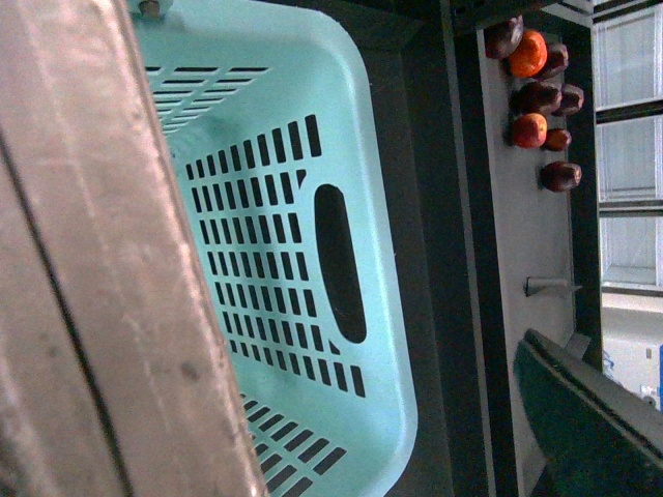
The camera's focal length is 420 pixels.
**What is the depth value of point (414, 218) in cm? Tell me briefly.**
61.4 centimetres, roughly.

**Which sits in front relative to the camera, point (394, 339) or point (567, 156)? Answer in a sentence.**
Pretty sure it's point (394, 339).

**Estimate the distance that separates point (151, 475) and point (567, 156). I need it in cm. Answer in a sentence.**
It's about 134.8 centimetres.

